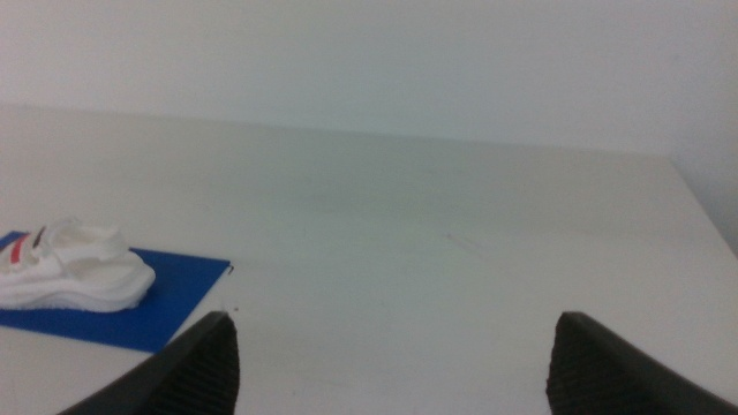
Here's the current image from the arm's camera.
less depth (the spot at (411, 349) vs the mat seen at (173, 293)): The spot at (411, 349)
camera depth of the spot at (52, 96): 72 centimetres
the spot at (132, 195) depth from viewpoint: 50 centimetres
